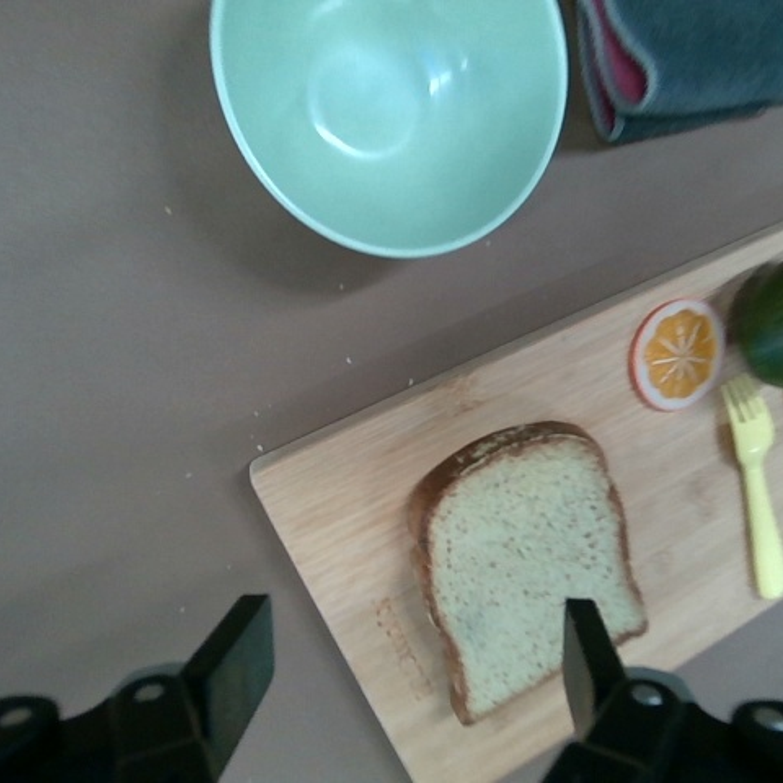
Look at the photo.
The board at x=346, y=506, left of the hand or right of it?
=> left
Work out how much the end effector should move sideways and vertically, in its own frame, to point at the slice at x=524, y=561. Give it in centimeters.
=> 4.2 centimeters right, then 4.1 centimeters down
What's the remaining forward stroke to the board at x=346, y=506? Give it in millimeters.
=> 121 millimeters
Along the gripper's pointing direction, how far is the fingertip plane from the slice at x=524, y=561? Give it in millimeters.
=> 146 millimeters
